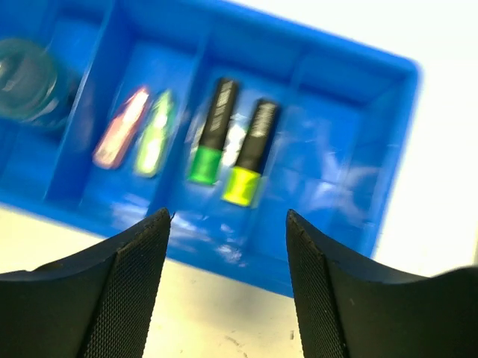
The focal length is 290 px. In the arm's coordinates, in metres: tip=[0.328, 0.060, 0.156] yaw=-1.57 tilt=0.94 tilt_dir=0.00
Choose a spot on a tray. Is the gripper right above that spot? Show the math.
Tray: pixel (351, 82)
Where the gripper would land: (231, 207)
Error right in the image ~ 0.107 m
Error up in the image ~ 0.115 m
Image right, in the arm's axes = (cos(yaw), sin(yaw)) = (cos(-1.57), sin(-1.57)) = (0.001, -1.000)
Image up, in the arm's axes = (-sin(yaw), cos(yaw)) = (1.000, 0.001)
Move = error right * image right + error up * image up = 0.107 * (0.001, -1.000) + 0.115 * (1.000, 0.001) = (0.115, -0.107) m
Target = tip + move = (0.328, 0.060) + (0.115, -0.107) = (0.443, -0.047) m
Length of the move = sqrt(0.115**2 + (-0.107)**2) = 0.157 m
Lined up (within 0.02 m)? 0.157 >= 0.02, so no
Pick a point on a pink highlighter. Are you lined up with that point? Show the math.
Pink highlighter: pixel (119, 128)
Where the gripper would land: (231, 207)
Error right in the image ~ -0.107 m
Error up in the image ~ 0.074 m
Image right, in the arm's axes = (cos(yaw), sin(yaw)) = (cos(-1.57), sin(-1.57)) = (0.001, -1.000)
Image up, in the arm's axes = (-sin(yaw), cos(yaw)) = (1.000, 0.001)
Move = error right * image right + error up * image up = -0.107 * (0.001, -1.000) + 0.074 * (1.000, 0.001) = (0.074, 0.107) m
Target = tip + move = (0.328, 0.060) + (0.074, 0.107) = (0.402, 0.167) m
Length of the move = sqrt(0.074**2 + 0.107**2) = 0.130 m
Lined up (within 0.02 m)? 0.130 >= 0.02, so no
